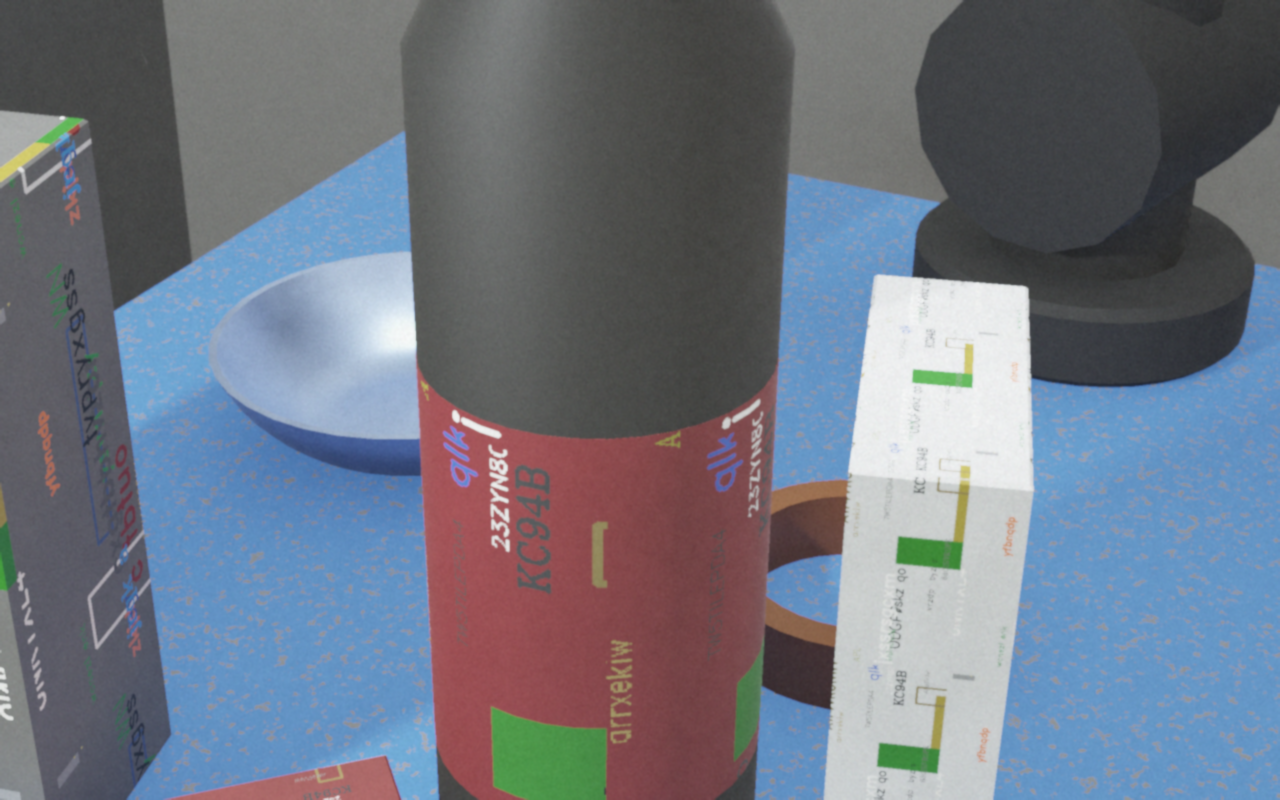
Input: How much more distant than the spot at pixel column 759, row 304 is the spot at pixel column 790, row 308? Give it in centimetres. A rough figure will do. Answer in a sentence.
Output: The difference in camera distance, the spot at pixel column 790, row 308 minus the spot at pixel column 759, row 304, is 40 cm.
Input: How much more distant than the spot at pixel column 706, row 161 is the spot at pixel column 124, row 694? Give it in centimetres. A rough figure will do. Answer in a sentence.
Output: The difference in camera distance, the spot at pixel column 124, row 694 minus the spot at pixel column 706, row 161, is 14 cm.
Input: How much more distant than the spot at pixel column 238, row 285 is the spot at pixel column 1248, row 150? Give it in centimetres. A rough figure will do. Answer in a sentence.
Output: The difference in camera distance, the spot at pixel column 1248, row 150 minus the spot at pixel column 238, row 285, is 246 cm.
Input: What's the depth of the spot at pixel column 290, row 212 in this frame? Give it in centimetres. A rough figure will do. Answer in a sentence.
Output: In this image, the depth of the spot at pixel column 290, row 212 is roughly 92 cm.
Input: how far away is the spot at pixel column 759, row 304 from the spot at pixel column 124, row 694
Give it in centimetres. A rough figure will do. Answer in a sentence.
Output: The straight-line distance between the spot at pixel column 124, row 694 and the spot at pixel column 759, row 304 is 23 cm.
